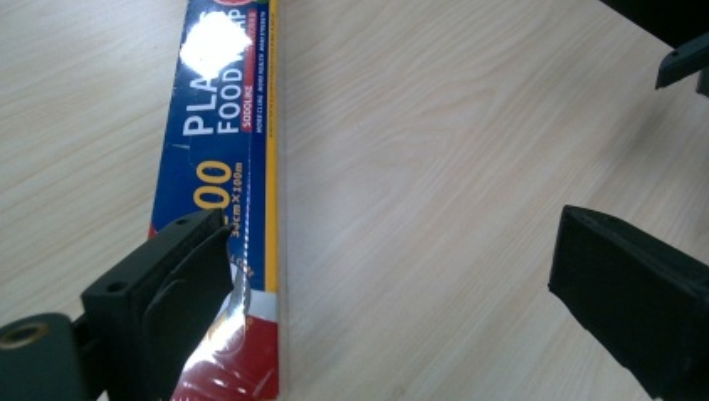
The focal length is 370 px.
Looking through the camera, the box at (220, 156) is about 161mm away.
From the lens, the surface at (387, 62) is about 277mm away.
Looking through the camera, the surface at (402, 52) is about 284mm away.
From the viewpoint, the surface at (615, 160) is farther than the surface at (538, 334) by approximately 64mm.
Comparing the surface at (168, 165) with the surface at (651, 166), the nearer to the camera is the surface at (168, 165).
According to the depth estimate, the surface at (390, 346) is 189mm from the camera.
